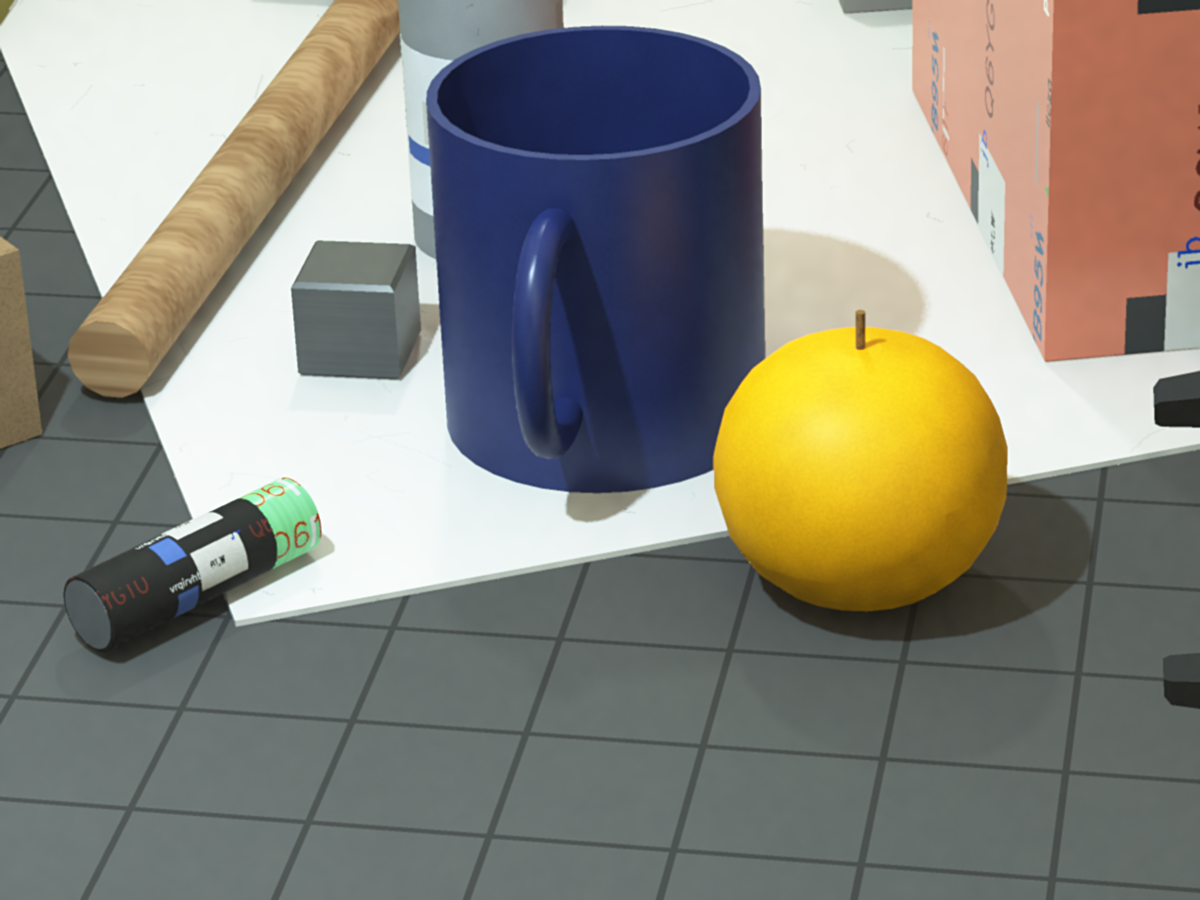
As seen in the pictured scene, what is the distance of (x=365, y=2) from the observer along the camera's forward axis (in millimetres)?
1256

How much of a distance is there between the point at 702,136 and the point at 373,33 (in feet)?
1.002

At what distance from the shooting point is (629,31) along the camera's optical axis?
1.030 m

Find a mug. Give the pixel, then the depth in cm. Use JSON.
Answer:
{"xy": [596, 252], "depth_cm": 96.8}

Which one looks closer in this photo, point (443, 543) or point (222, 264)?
point (443, 543)

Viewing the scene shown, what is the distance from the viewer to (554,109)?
3.416ft

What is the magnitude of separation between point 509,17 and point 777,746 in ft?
0.948

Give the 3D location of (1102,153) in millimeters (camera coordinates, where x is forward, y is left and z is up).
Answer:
(1030, -141, 83)

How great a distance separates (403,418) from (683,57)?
0.130 m

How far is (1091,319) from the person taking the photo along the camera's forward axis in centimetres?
105.5

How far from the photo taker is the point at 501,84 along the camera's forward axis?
1.030 metres

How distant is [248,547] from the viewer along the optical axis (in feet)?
3.136

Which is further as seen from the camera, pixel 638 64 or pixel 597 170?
pixel 638 64

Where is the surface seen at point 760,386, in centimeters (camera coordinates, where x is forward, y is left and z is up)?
(92.7, -4.1, 1.6)

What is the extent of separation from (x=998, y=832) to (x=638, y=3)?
52.1 cm

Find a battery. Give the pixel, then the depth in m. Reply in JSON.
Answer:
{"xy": [192, 564], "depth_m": 0.945}

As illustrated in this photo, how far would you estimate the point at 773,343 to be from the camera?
107.7cm

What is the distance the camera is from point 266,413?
1050mm

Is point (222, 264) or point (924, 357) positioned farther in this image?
point (222, 264)
